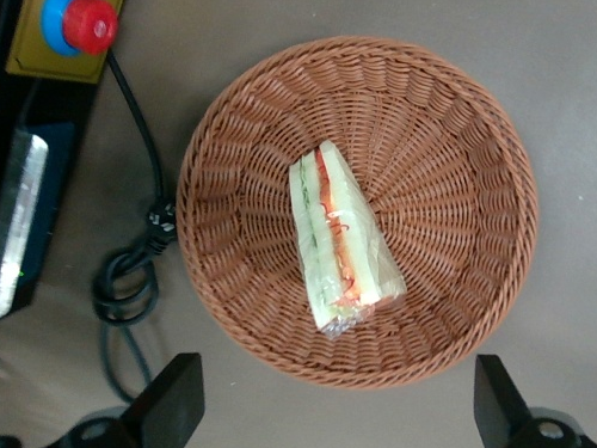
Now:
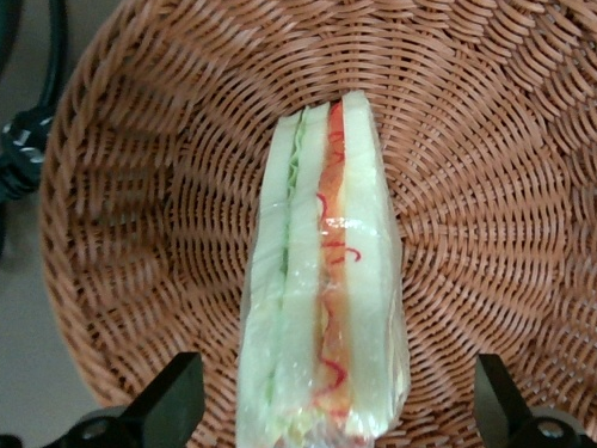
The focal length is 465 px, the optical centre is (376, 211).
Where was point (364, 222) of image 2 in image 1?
[346, 210]
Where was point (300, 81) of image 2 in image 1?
[294, 142]
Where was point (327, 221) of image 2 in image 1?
[328, 215]
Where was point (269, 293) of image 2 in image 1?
[310, 256]
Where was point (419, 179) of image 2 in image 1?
[376, 176]
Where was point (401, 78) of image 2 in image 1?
[349, 122]
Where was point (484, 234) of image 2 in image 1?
[423, 196]
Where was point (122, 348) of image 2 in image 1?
[244, 316]
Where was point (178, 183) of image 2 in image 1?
[244, 218]
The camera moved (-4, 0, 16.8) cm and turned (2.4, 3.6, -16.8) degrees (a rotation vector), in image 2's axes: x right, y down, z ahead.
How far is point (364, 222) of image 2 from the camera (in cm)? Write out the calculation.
Same point in image 1: (346, 210)
Lens distortion: small
Without the rotation = (346, 210) rotated by (-2.4, -3.6, 16.8) degrees = (316, 216)
Shift in x = 316 − 364 = -48 px
Pixels from centre = 316 − 376 = -60 px
Depth = (focal length × move right − pixels from centre × move ahead) / shift = (465 × (-4) − (-60) × 16.8) / (-48) = (-1860 − (-1008)) / (-48) = -852 / (-48) = 17.8 cm
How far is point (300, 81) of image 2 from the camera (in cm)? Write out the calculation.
Same point in image 1: (294, 142)
Lens distortion: small
Without the rotation = (294, 142) rotated by (-2.4, -3.6, 16.8) degrees = (285, 136)
Shift in y = 136 − 81 = 55 px
Pixels from centre = 136 − 211 = -75 px
Depth = (focal length × move down − pixels from centre × move ahead) / shift = (465 × 0 − (-75) × 16.8) / 55 = (0 − (-1260)) / 55 = 1260 / 55 = 22.9 cm
